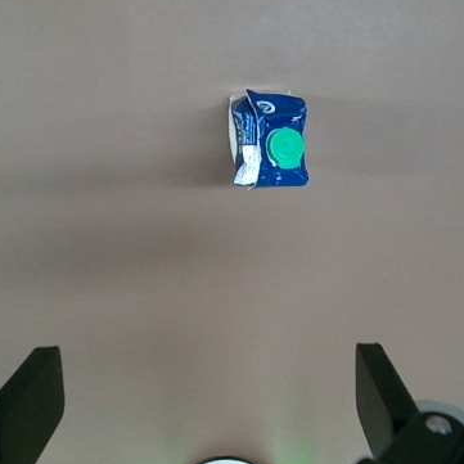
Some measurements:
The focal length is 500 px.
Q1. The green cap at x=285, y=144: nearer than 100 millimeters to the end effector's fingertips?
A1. no

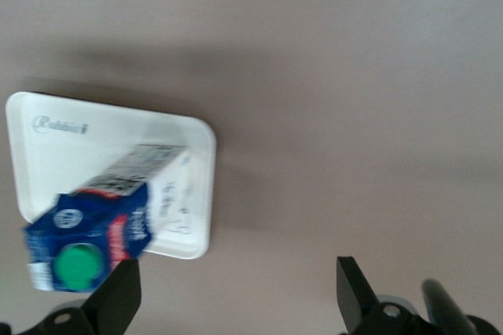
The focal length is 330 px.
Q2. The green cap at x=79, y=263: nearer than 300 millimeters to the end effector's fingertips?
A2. yes

